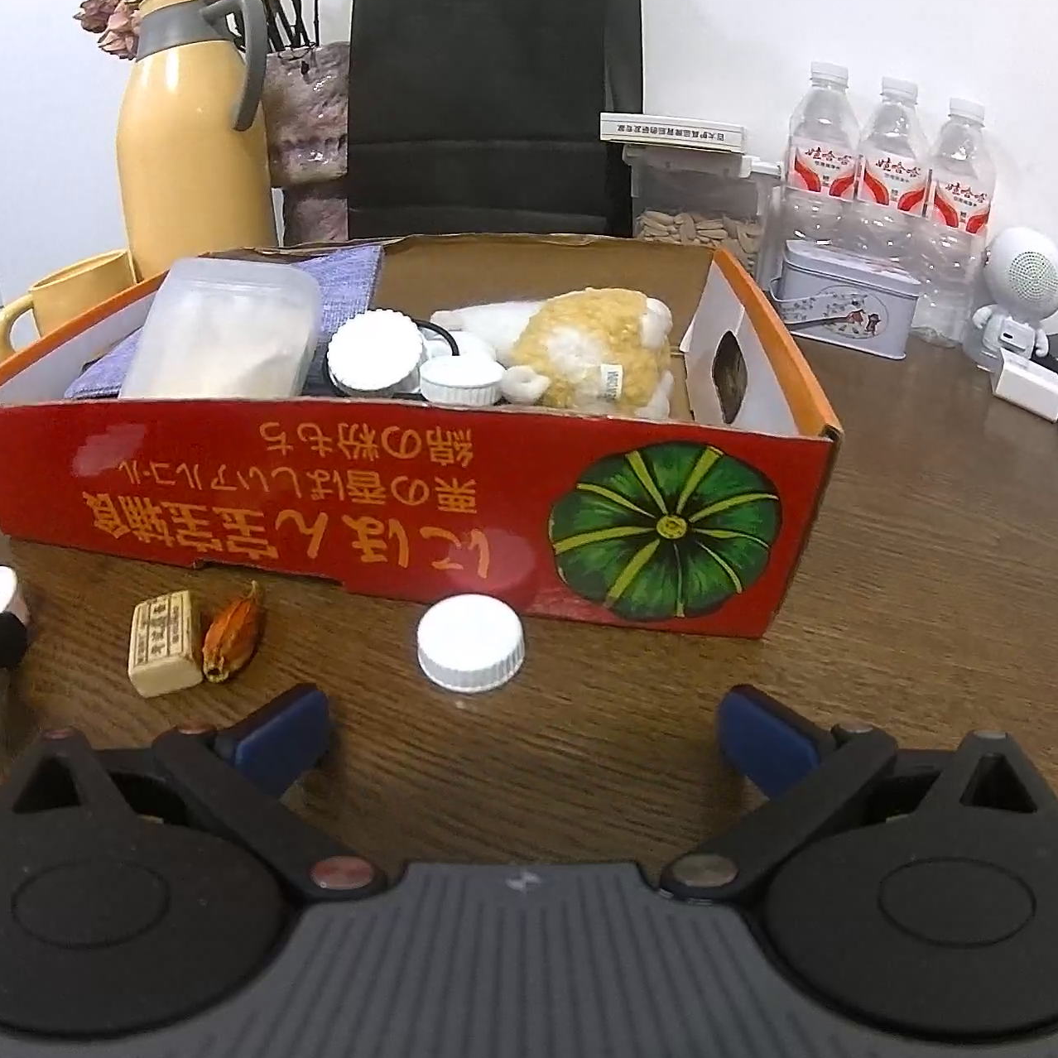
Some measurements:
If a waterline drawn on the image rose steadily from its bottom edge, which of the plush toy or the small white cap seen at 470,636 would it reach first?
The small white cap.

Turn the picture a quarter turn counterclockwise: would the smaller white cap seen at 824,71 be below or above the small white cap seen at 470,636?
Above.

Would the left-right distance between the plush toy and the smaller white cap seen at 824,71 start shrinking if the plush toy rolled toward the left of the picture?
No.

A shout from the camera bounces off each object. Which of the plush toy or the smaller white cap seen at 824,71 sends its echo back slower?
The smaller white cap.

